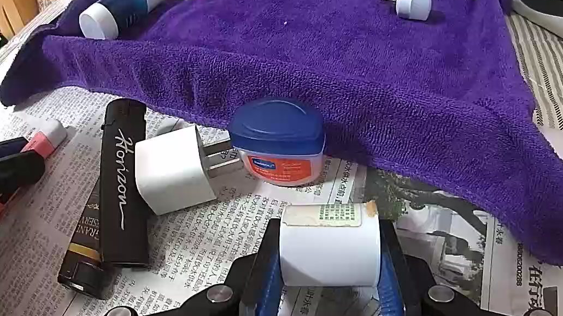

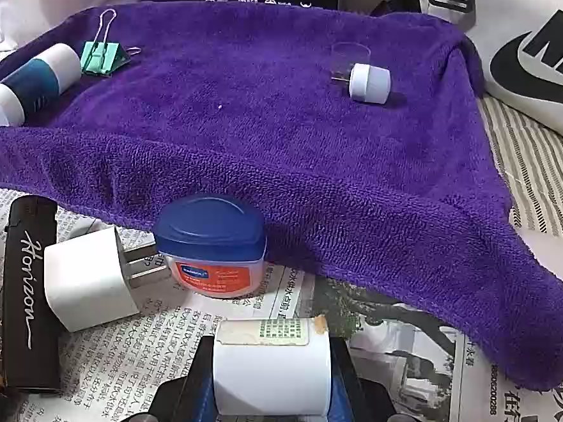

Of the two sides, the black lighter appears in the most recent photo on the left.
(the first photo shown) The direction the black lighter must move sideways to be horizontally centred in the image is right.
